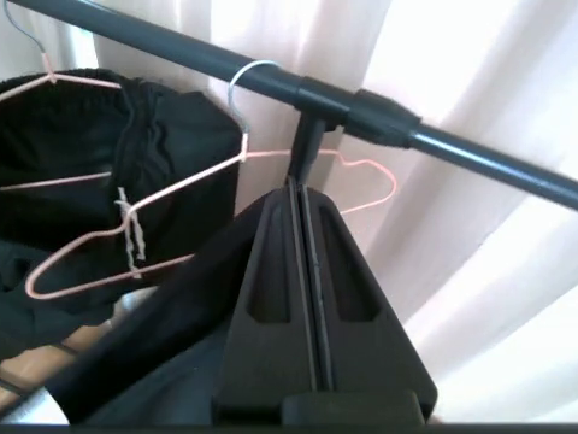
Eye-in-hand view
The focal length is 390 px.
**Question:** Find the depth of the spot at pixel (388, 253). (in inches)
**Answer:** roughly 27.8 in

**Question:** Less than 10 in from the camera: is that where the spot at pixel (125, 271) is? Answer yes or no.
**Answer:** no

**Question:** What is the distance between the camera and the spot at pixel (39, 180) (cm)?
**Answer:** roughly 44.2 cm

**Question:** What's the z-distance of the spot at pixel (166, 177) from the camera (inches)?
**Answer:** roughly 19.5 in

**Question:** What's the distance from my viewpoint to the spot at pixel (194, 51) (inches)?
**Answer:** roughly 11.4 in

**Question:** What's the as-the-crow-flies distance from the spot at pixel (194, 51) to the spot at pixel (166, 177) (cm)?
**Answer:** roughly 23.4 cm

